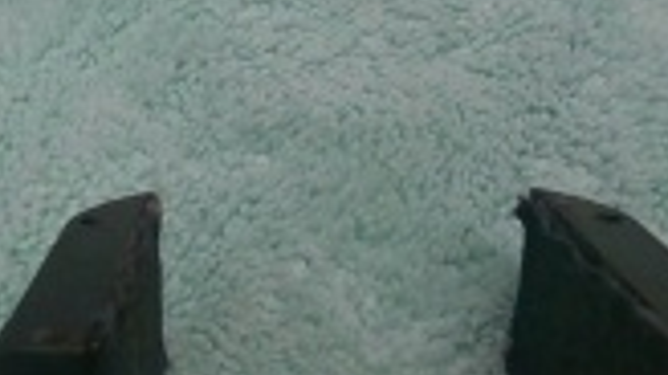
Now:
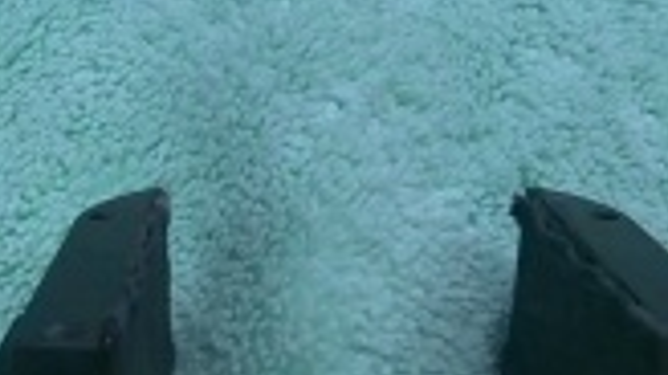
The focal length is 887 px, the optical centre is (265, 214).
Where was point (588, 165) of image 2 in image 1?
hidden
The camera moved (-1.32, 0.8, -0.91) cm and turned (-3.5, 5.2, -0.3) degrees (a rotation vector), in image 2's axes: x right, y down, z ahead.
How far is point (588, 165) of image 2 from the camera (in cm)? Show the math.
In image 1: hidden, so can't triangulate
Estimated depth ≈ 10.8 cm
